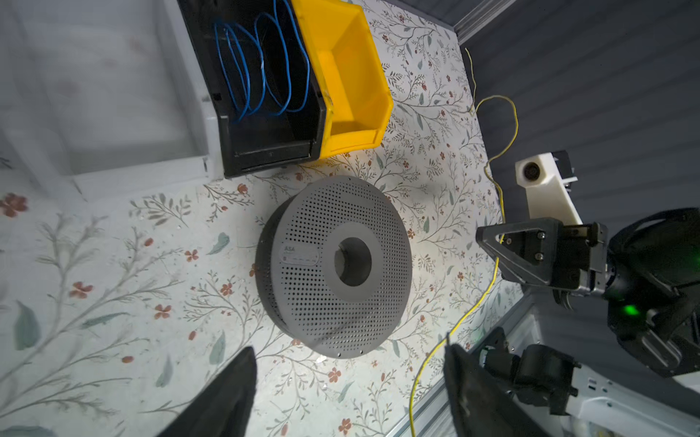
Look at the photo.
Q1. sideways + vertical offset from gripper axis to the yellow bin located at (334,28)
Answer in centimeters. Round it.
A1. In the gripper frame, pointing the fingers straight at the yellow bin located at (334,28) calls for a shift of 2 cm to the left and 16 cm up.

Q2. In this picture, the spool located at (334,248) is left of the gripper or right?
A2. Looks like left.

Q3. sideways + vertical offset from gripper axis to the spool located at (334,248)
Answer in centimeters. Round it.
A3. The sideways and vertical offset from the gripper's axis to the spool located at (334,248) is 2 cm to the left and 7 cm down.

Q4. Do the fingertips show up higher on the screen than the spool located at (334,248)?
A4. No.

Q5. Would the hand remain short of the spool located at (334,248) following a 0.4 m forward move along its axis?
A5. no

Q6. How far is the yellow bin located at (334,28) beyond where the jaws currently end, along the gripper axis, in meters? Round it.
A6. Roughly 0.38 m ahead of the tips.

